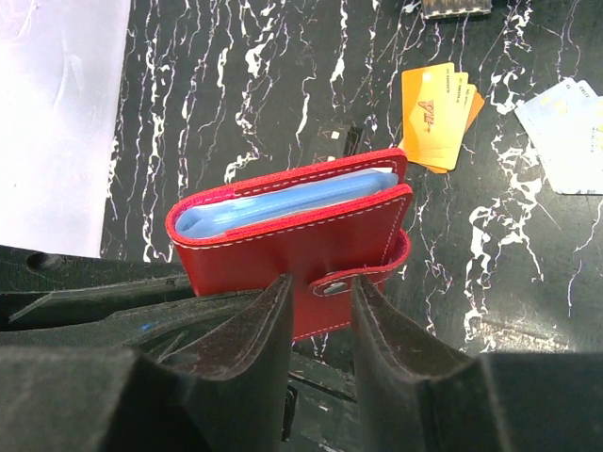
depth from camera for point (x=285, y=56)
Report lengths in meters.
0.513 meters
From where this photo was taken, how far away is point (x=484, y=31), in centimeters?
39.6 centimeters
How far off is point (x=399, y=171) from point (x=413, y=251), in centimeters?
31.6 centimeters
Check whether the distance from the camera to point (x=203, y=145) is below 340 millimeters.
No
